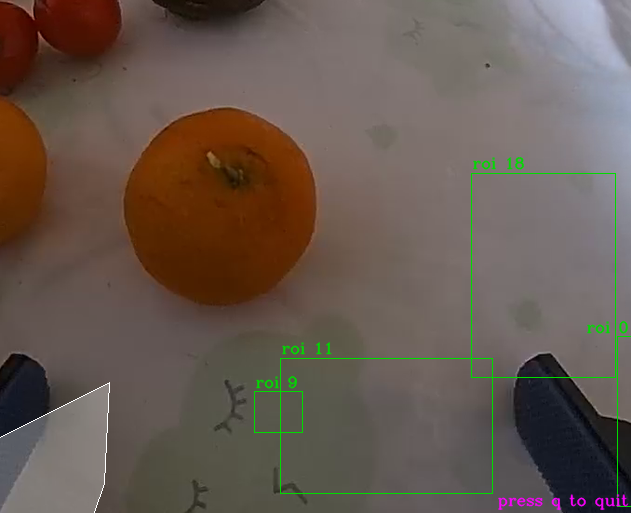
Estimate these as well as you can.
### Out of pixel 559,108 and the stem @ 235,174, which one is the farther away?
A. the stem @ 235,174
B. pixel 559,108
B

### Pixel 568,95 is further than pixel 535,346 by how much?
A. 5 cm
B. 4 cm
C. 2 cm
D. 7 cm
B

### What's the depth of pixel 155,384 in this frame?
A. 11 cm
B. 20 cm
A

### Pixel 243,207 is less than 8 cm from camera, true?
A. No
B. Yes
A

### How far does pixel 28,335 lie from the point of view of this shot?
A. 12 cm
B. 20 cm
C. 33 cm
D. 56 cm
A

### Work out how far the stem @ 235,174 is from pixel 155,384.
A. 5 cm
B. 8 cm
A

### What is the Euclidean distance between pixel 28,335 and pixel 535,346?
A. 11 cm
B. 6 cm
A

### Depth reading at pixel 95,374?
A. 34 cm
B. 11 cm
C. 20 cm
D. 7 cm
B

